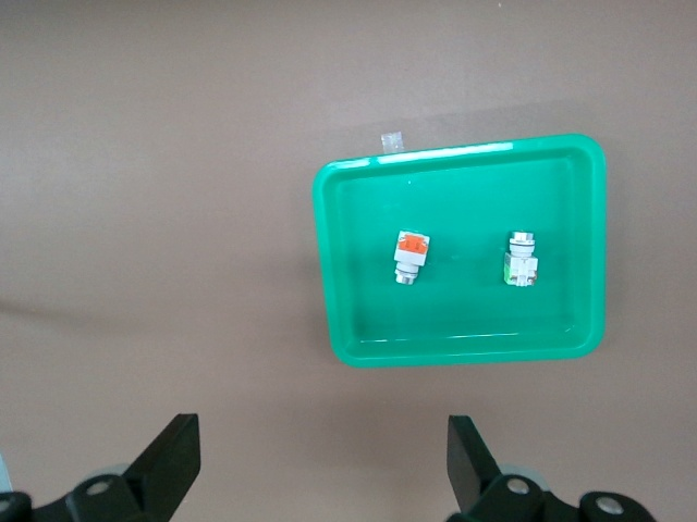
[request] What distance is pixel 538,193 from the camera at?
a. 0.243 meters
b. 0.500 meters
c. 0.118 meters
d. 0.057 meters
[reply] b
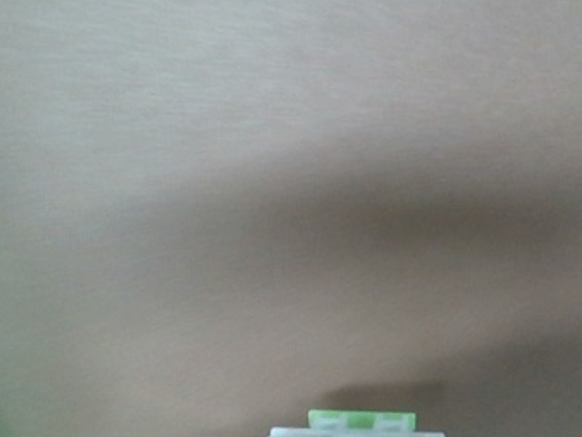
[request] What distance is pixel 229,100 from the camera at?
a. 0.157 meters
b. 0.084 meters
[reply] a
